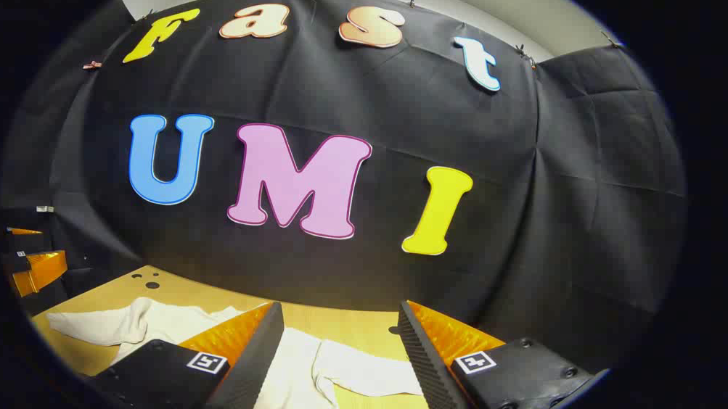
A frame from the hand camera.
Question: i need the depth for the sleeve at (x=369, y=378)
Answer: about 40.2 centimeters

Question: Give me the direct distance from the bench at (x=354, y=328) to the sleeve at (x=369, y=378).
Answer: about 25.2 centimeters

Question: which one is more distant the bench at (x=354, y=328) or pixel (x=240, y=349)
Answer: the bench at (x=354, y=328)

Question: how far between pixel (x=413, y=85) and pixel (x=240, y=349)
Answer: about 75.7 centimeters

